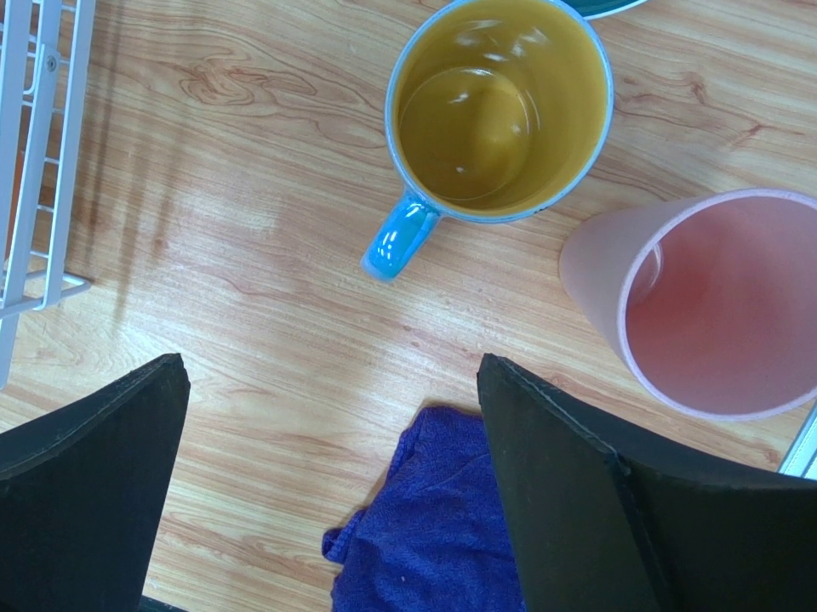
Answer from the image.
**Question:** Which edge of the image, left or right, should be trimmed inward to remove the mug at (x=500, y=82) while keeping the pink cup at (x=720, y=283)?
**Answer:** left

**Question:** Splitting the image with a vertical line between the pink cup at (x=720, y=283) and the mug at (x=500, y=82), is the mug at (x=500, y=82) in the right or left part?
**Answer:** left

